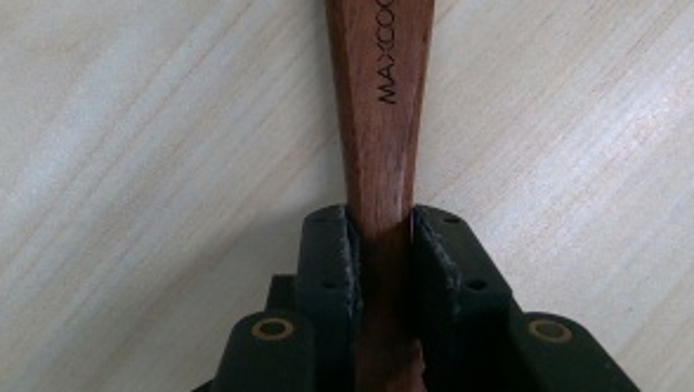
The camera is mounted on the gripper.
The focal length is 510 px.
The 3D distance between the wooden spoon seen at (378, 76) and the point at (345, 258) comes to 1.3 inches.
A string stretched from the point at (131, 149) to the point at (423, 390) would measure 3.0 inches.
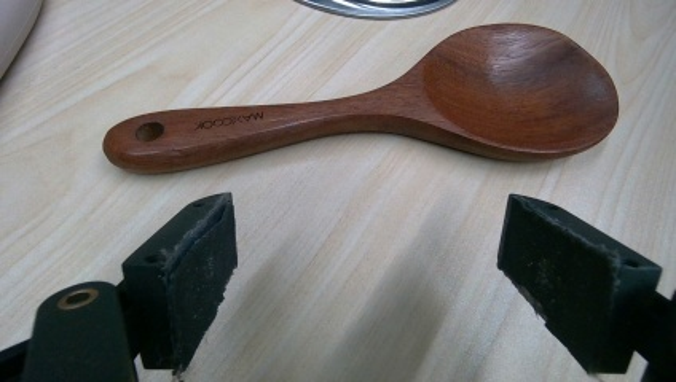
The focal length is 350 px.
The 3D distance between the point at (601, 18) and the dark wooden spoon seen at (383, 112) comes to 6.7 inches.
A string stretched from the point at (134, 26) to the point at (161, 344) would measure 6.4 inches.
